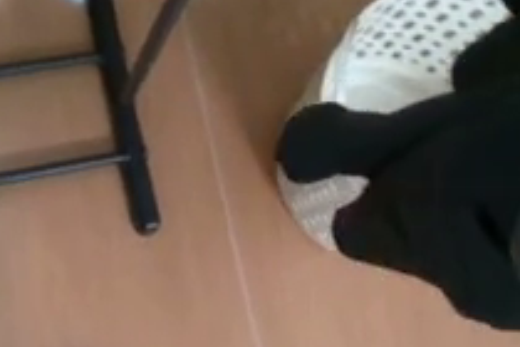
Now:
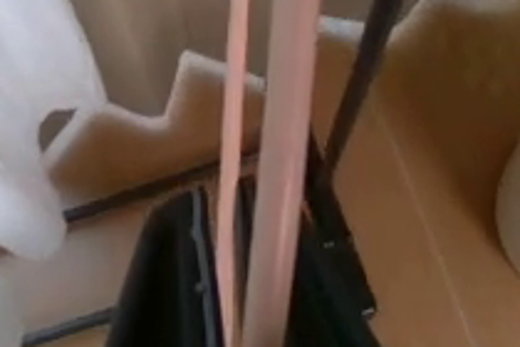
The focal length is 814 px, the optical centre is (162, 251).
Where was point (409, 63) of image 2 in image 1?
[223, 8]
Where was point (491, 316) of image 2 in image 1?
[258, 247]
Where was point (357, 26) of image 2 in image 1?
out of view
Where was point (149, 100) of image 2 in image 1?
out of view
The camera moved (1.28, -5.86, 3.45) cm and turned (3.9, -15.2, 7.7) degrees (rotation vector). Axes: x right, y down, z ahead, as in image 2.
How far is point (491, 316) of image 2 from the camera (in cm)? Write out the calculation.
Match in image 1: (258, 247)
Lens distortion: small
With the camera's turn undone = (258, 247) rotated by (-3.9, 15.2, -7.7) degrees = (492, 275)
Shift in y = 275 − 316 = -41 px
Pixels from centre = 275 − 251 = 24 px
Depth = (focal length × move down − pixels from centre × move ahead) ÷ shift = (814 × (-5.86) − 24 × 3.45) ÷ (-41) = (-4770.04 − 82.8) ÷ (-41) = -4852.84 ÷ (-41) = 118.4 cm
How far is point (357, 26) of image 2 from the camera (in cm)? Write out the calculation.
Match in image 1: out of view, so can't triangulate
Estimated depth ≈ 121.8 cm
